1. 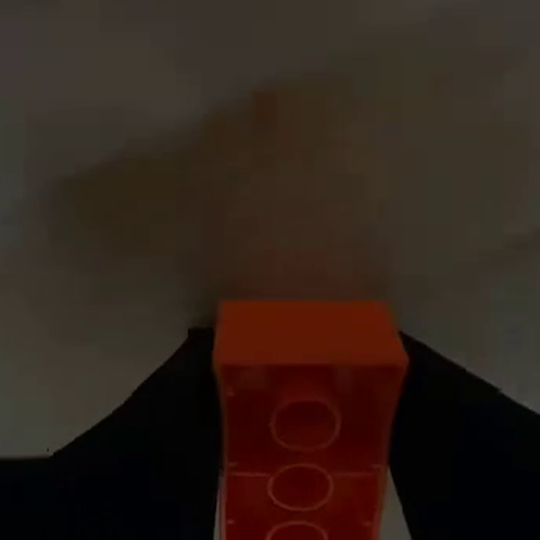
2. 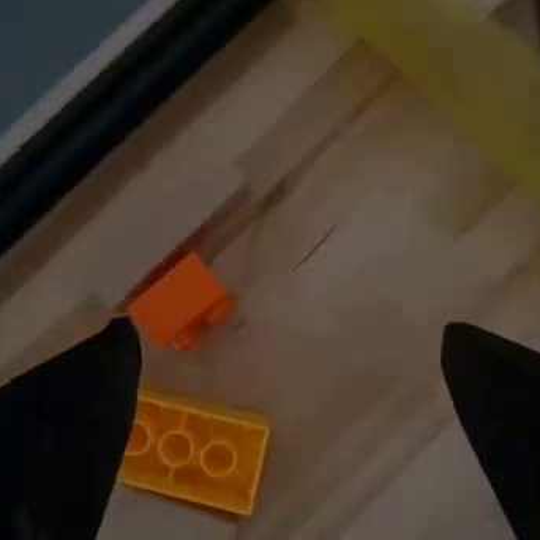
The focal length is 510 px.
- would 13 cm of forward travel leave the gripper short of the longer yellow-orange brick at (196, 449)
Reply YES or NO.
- NO
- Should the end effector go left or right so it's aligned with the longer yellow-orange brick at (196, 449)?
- left
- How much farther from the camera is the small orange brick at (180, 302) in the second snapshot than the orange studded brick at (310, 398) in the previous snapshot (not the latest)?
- 9.9 cm
